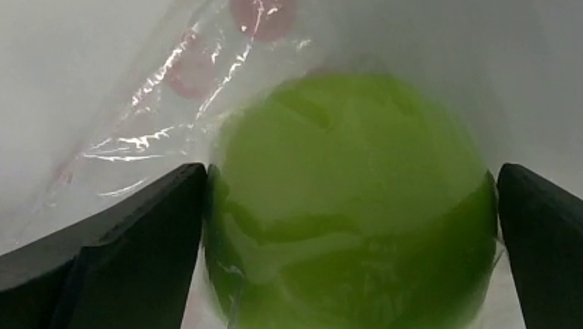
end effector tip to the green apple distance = 0.026 metres
